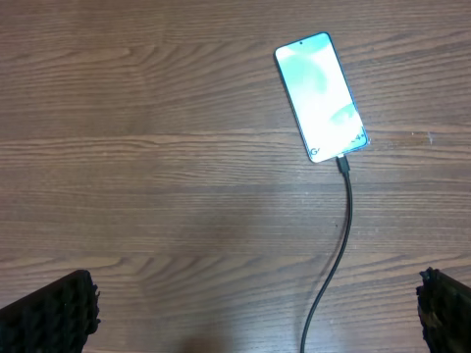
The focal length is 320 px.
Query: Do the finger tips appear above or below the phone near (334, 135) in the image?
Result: below
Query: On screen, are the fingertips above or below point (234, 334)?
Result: above
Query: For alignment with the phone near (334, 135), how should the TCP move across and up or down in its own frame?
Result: 10.6 cm right / 5.7 cm down
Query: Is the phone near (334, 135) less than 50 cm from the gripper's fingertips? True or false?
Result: true
